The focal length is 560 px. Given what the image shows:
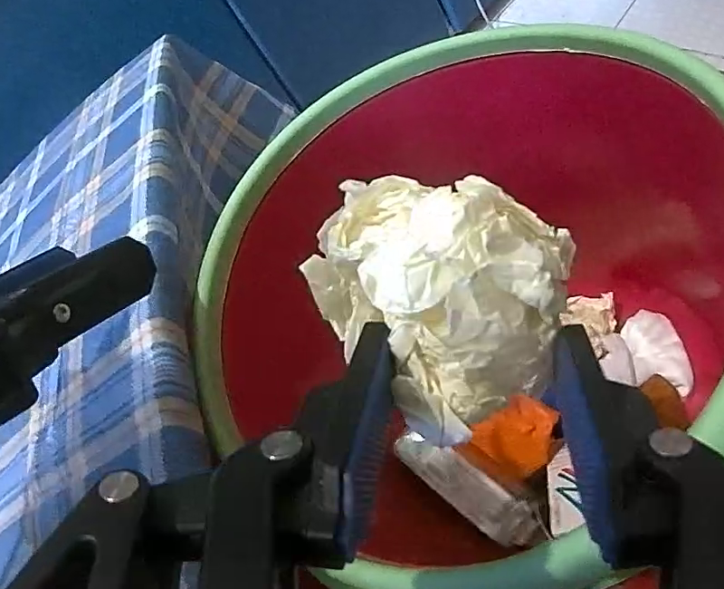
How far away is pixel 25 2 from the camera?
576mm

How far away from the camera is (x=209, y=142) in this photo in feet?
1.419

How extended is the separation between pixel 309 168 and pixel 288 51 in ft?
2.266

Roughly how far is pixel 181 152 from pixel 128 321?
13.7 centimetres

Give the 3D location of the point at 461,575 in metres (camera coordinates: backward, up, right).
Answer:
(-0.135, -0.077, 0.022)

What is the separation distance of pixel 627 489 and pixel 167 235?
0.235 m

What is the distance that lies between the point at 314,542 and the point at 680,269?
0.292 meters

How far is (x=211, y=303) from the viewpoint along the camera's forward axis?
0.251m

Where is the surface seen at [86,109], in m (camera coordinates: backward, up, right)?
(-0.436, 0.150, -0.254)

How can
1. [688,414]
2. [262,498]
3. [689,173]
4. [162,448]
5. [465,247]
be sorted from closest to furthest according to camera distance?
[262,498]
[465,247]
[162,448]
[689,173]
[688,414]

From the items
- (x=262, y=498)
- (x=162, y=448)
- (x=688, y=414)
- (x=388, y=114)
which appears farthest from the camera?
(x=688, y=414)

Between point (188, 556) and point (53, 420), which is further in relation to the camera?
point (53, 420)

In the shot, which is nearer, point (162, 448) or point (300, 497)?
point (300, 497)

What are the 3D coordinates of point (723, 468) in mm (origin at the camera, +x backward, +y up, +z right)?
(-64, -27, 49)

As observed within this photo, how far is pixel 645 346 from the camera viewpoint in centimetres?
34.8

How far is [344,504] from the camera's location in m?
0.077

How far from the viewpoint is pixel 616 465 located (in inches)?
2.82

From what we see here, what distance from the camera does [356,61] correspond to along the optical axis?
0.970 meters

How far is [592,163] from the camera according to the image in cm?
26.9

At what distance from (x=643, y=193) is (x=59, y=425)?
0.307 m

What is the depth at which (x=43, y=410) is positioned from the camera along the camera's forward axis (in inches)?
9.11

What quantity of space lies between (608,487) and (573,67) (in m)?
0.213

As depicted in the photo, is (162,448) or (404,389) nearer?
(404,389)
